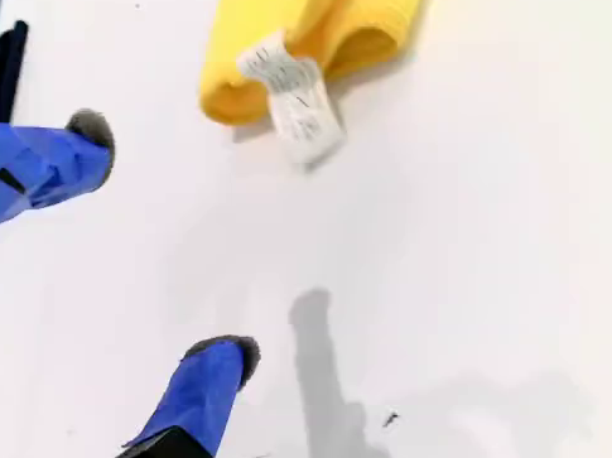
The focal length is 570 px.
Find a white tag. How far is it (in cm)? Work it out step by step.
Pixel: (303, 116)
Opposite edges: (271, 111), (323, 80)
Apparent size = √((323 − 271)² + (111 − 80)²) = 61 px
Real size ≈ 2.2 cm
Distance from the camera = focal length × real size ÷ apparent size = 570 × 2.2 ÷ 61 = 20.6 cm
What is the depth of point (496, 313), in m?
0.156
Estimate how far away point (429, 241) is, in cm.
17.5
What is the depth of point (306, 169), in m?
0.217
